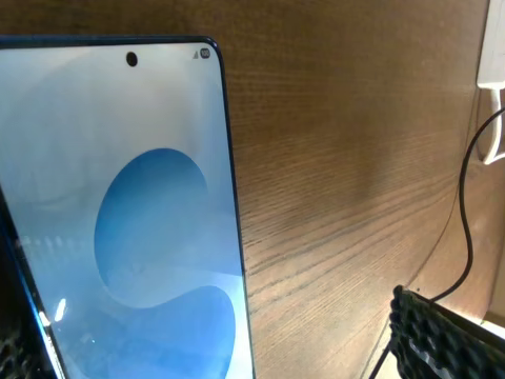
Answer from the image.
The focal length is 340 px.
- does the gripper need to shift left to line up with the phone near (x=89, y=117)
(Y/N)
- Y.
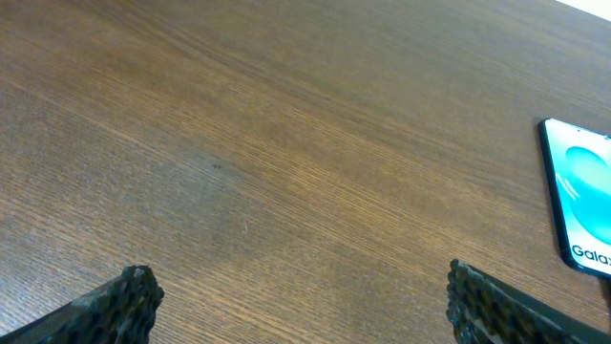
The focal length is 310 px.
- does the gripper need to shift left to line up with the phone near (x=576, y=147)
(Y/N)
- N.
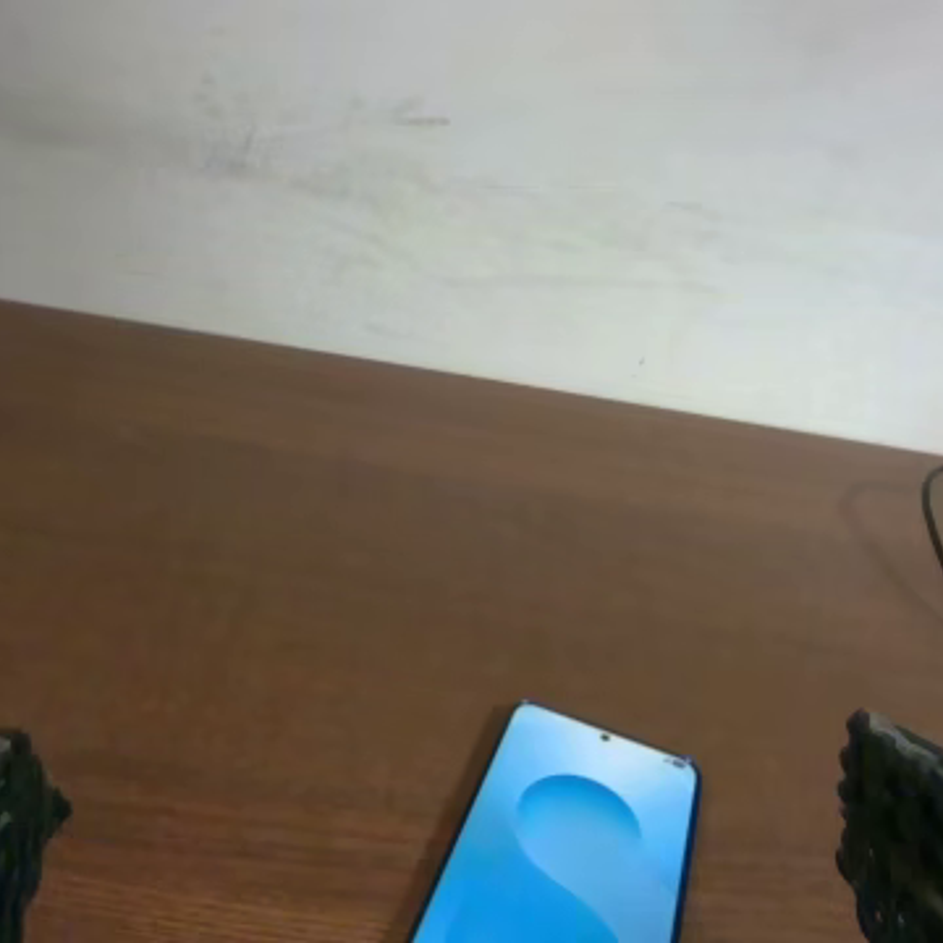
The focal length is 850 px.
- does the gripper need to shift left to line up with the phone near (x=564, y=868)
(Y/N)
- N.
